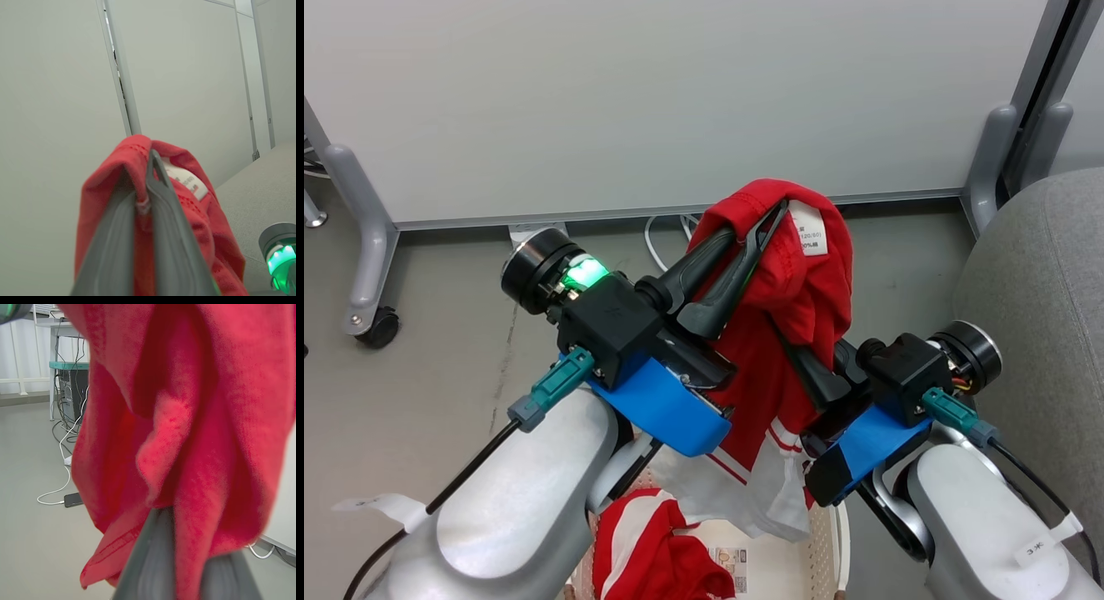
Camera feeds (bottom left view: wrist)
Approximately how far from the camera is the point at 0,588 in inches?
24.82

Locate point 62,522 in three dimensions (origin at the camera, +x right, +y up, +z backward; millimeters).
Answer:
(-333, -279, -867)

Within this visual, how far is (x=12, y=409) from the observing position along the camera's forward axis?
7.646 feet

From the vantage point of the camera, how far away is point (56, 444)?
154.0 cm

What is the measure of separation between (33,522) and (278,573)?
932 millimetres

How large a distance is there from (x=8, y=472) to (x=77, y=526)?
61.4 cm

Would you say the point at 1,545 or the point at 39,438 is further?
the point at 39,438

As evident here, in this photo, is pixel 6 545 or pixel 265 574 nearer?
pixel 265 574

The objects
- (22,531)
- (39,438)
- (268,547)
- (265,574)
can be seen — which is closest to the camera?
(265,574)

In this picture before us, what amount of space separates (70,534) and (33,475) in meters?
0.517

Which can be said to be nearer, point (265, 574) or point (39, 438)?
point (265, 574)

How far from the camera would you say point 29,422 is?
1.965 metres

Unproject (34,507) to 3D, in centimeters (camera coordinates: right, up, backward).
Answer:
(-47.4, -23.5, -95.3)

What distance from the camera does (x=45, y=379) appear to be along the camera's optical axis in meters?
2.572

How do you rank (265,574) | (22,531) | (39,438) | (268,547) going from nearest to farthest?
(265,574) < (268,547) < (22,531) < (39,438)

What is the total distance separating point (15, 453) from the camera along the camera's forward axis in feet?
4.644

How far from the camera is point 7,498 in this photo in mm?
1006

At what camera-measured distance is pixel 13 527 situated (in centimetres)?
84.8

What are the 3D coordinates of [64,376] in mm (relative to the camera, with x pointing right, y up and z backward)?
(-699, 637, -1859)

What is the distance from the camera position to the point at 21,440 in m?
1.608

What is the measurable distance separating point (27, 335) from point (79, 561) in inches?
86.56

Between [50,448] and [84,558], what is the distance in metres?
0.960

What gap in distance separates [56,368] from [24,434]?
580 mm
